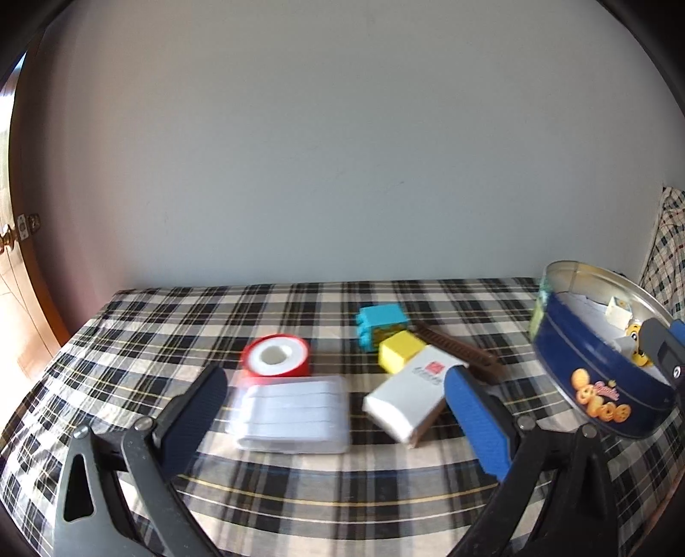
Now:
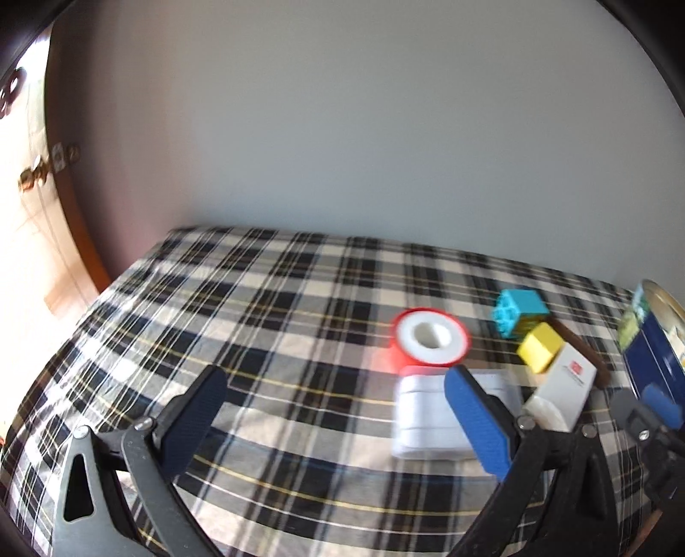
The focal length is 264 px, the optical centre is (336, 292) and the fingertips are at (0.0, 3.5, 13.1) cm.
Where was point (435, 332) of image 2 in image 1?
[280, 352]
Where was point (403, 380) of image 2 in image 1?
[246, 390]
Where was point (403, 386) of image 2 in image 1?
[242, 393]
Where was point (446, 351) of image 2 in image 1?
[285, 365]
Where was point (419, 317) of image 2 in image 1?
[269, 342]
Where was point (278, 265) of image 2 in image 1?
[187, 315]
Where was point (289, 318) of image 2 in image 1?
[186, 354]
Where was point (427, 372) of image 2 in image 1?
[265, 382]
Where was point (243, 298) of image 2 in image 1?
[159, 343]
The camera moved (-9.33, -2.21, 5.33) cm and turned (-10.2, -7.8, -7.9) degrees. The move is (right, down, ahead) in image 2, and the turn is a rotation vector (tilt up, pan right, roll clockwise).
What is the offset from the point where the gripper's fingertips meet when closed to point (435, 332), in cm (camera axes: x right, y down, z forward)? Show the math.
In image 1: (280, 352)
Lens distortion: small
Corrected for the turn = (280, 352) rotated by (10.2, 7.8, 7.9) degrees = (313, 298)
Parallax in x = 313 - 435 = -122 px
Pixels from centre = 313 - 336 = -23 px
Depth = (focal length * move right - pixels from centre * move ahead) / parallax = (264 * (-9.33) - (-23) * 5.33) / (-122) = (-2463.12 - (-122.59)) / (-122) = -2340.53 / (-122) = 19.2 cm
Right of the camera: about 7.7 cm
Down from the camera: about 3.1 cm
Offset = (right, down, depth) - fingertips = (7.7, 3.1, 19.2) - (0.0, 3.5, 13.1) = (7.7, -0.4, 6.1) cm
Between the fingers? no
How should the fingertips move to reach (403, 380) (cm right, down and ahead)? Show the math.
In image 1: (246, 390)
Lens distortion: too large to triangulate
Estimated depth: about 15.0 cm
Right of the camera: about 4.1 cm
Down from the camera: about 5.4 cm
Offset = (right, down, depth) - fingertips = (4.1, 5.4, 15.0) - (0.0, 3.5, 13.1) = (4.1, 1.9, 1.9) cm
Between the fingers? no
